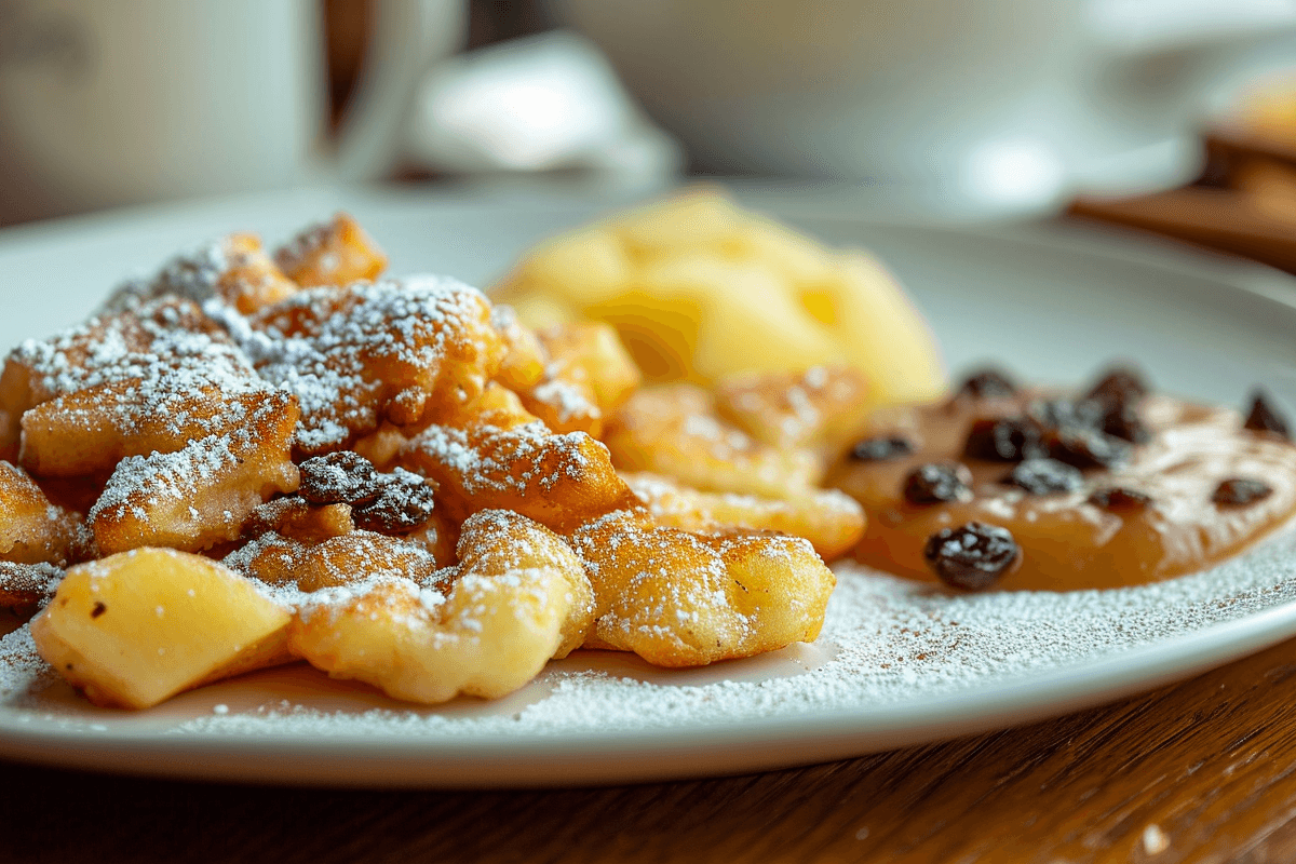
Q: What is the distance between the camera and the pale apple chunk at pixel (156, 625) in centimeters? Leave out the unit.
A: 24.9
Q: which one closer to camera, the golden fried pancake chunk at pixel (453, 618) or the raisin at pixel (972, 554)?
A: golden fried pancake chunk
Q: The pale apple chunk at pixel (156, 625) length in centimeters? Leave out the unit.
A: 3.2
